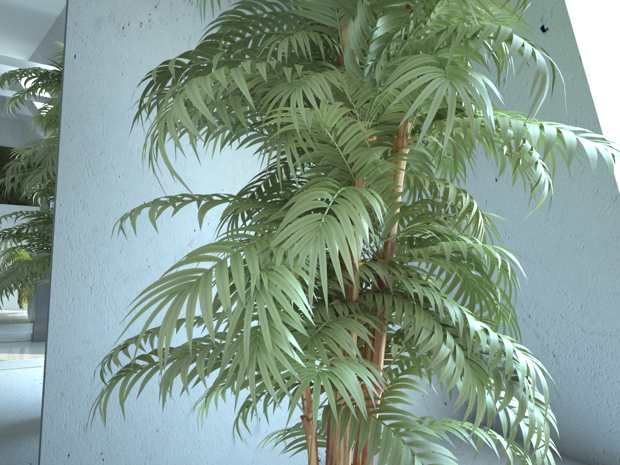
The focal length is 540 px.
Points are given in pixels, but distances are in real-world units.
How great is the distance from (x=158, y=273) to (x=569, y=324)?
5.18 feet

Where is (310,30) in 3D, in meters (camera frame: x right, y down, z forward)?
(0.00, -0.43, 1.13)

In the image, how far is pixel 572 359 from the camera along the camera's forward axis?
2.19 m

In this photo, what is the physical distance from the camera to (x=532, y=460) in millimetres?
2529

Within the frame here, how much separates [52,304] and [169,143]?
2.23 feet

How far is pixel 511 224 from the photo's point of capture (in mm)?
2008

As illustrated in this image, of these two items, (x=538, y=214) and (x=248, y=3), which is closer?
(x=248, y=3)

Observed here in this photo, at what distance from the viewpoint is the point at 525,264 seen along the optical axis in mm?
2076

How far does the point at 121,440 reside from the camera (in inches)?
73.7

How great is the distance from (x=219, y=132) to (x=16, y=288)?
958 mm

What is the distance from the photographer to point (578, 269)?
6.28 feet

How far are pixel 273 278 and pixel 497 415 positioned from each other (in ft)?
8.17

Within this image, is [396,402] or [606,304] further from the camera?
[606,304]

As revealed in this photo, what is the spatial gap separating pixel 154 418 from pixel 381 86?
151 cm

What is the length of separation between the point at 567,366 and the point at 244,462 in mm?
1388

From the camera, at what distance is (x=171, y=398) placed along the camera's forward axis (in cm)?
198

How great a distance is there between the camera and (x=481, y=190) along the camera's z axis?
202 centimetres

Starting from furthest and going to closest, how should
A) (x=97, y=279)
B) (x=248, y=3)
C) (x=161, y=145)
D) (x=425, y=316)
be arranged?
(x=97, y=279)
(x=248, y=3)
(x=425, y=316)
(x=161, y=145)

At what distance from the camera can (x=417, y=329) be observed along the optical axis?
3.02 feet

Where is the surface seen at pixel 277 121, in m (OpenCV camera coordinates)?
(-0.05, -0.18, 0.85)

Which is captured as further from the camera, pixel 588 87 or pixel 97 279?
pixel 97 279

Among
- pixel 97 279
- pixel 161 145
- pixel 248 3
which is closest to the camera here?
pixel 161 145

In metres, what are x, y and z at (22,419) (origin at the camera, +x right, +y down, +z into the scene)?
(-0.91, 0.59, 1.70)
